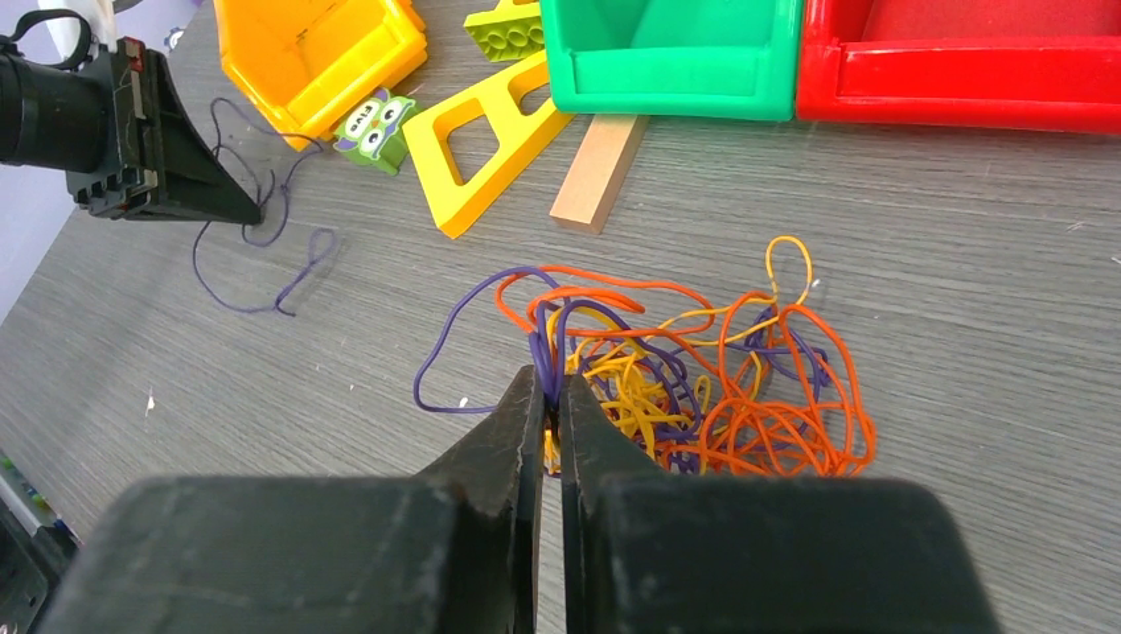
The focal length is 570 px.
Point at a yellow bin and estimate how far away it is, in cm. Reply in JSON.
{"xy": [313, 52], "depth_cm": 48.3}
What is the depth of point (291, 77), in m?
0.439
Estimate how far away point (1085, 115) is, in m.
0.184
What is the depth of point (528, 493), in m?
0.077
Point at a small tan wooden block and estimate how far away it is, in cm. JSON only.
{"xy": [582, 205], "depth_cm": 28.5}
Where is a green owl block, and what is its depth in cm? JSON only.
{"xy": [372, 139], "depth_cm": 37.3}
